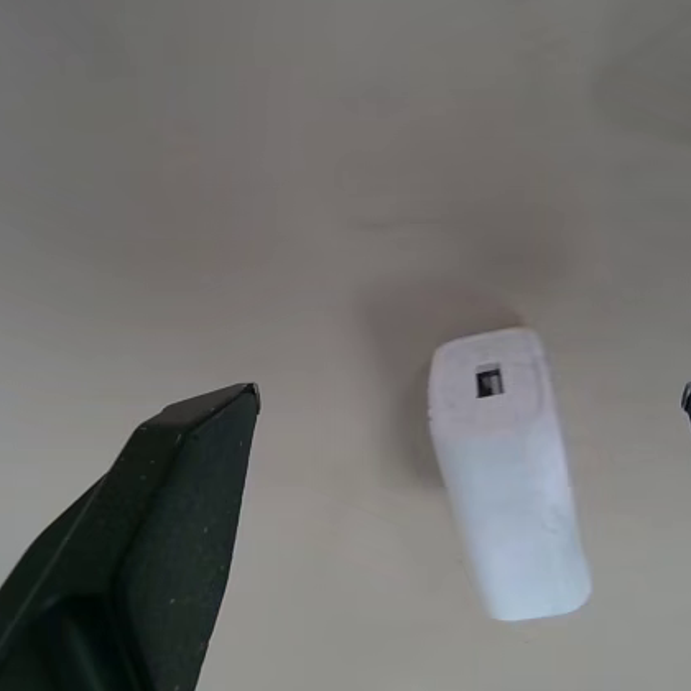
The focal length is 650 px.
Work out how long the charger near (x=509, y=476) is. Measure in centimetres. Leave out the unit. 6.0
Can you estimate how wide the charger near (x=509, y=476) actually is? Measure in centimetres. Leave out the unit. 2.3
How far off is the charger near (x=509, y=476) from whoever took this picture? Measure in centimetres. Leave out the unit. 11.6
